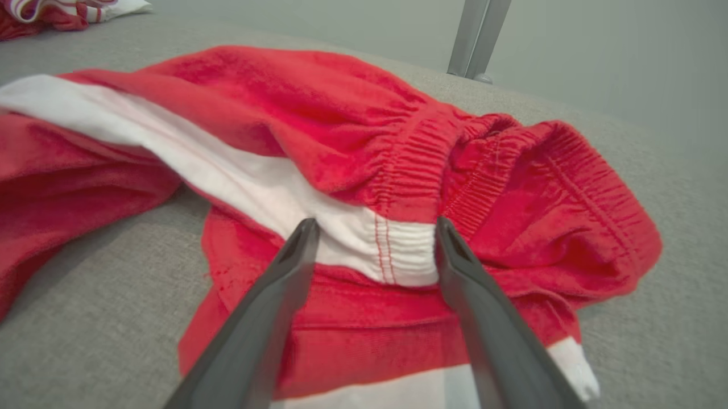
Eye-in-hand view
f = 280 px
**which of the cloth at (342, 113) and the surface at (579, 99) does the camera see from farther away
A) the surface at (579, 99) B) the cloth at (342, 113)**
A

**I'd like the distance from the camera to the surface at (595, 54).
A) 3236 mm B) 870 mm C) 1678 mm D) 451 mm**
D

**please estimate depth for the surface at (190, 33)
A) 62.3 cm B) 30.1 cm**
B

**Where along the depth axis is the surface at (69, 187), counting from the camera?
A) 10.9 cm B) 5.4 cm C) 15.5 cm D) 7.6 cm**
A

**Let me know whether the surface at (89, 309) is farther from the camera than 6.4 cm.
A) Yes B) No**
A

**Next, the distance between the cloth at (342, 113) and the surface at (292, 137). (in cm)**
2.3 cm

